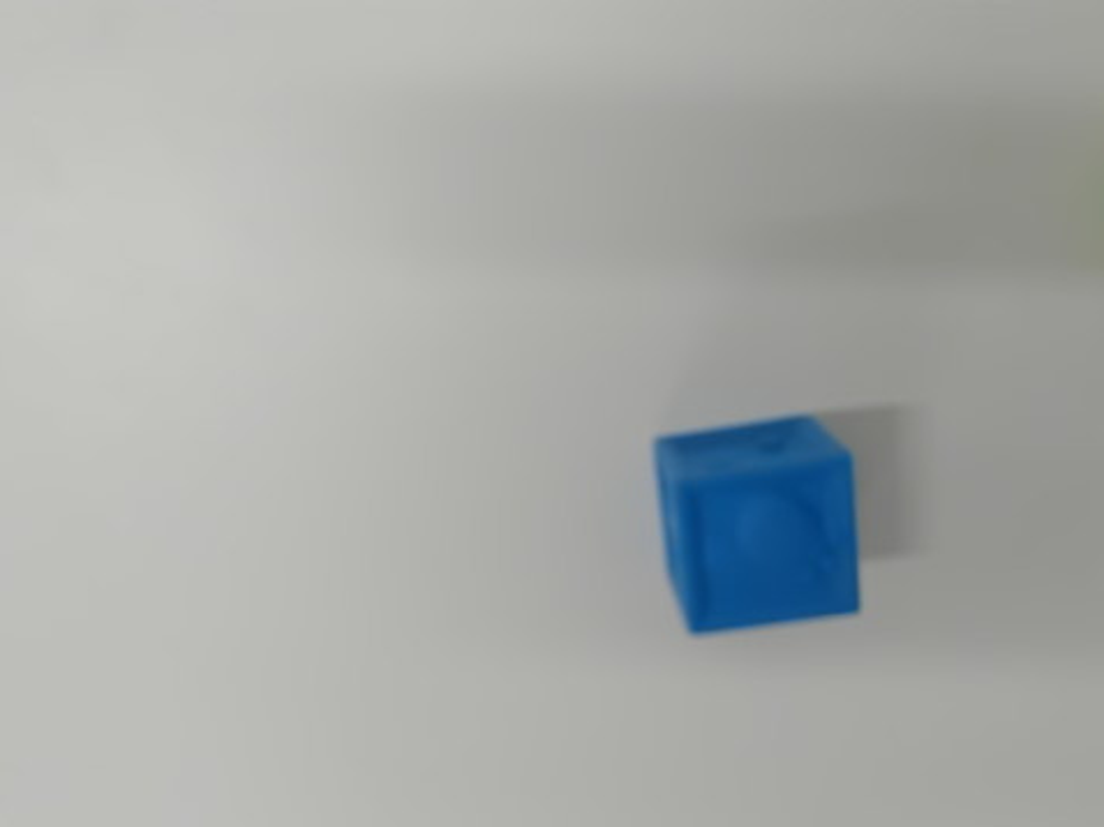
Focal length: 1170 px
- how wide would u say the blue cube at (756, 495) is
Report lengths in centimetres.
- 5.7 cm
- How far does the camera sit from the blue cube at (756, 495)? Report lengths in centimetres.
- 36.2 cm
